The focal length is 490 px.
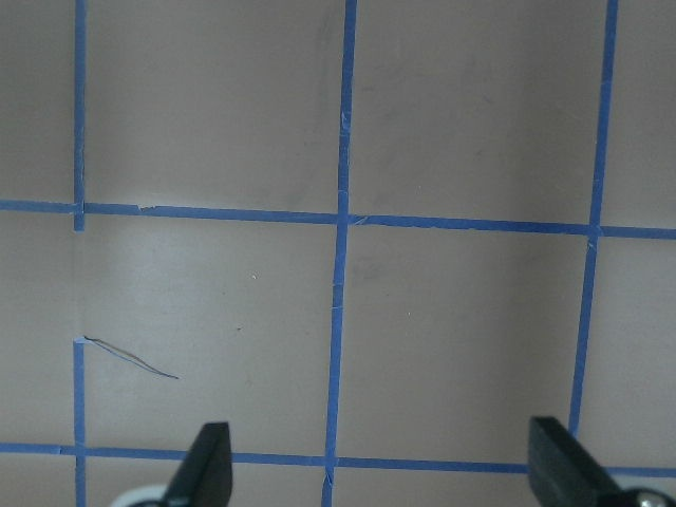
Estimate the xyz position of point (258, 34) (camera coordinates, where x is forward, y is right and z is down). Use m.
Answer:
(0.443, -0.074, -0.198)

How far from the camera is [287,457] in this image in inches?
19.11

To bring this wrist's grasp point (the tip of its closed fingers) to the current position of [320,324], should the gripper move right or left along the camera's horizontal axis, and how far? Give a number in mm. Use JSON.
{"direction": "left", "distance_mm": 31}

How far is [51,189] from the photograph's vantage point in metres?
0.46

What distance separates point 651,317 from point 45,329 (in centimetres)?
58.3

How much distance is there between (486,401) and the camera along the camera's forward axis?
48.1 cm

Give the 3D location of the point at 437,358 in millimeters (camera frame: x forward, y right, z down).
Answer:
(476, 94, 102)

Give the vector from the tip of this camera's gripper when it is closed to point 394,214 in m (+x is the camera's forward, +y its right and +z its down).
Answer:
(0.301, 0.039, -0.094)

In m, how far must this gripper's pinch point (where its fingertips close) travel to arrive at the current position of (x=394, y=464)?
0.36

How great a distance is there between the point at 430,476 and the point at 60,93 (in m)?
0.51

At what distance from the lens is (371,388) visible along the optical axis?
0.48 m

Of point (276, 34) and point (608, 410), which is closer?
point (276, 34)

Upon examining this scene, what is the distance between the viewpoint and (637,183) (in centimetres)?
45.9

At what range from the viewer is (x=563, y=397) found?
0.48m

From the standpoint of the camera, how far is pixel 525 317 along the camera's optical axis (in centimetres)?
47.2

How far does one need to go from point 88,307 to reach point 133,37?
0.834 feet

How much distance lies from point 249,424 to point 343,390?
9.8cm

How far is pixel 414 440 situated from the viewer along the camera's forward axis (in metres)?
0.48

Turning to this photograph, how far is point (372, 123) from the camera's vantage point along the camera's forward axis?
452mm

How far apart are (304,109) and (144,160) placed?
0.16 meters

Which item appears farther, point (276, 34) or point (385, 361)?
point (385, 361)

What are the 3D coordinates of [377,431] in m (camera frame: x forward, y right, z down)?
(0.483, 0.037, 0.175)

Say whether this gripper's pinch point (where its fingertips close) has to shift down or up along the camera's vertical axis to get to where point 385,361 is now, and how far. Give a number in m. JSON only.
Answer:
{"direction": "down", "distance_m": 0.047}

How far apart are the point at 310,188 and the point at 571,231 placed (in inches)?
9.85
